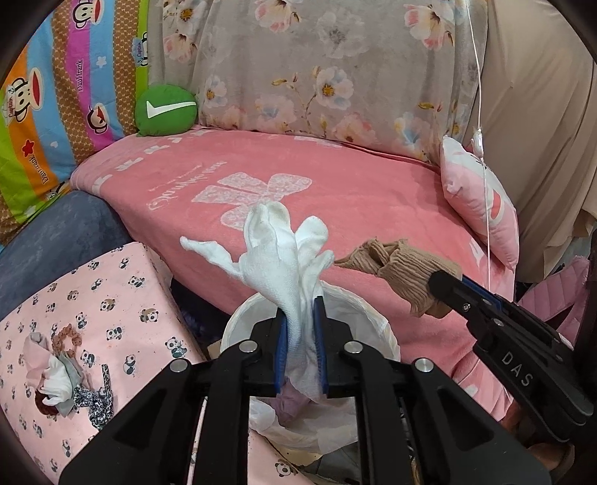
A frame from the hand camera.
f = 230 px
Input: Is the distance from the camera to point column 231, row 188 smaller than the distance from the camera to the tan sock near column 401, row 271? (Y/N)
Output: N
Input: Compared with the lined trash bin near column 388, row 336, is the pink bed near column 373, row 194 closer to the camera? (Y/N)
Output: N
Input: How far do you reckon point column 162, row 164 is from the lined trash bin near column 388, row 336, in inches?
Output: 30.4in
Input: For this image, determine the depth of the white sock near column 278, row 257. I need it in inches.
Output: 4.7in
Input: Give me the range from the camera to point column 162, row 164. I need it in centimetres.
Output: 61.2cm
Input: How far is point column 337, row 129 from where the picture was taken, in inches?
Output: 32.4in
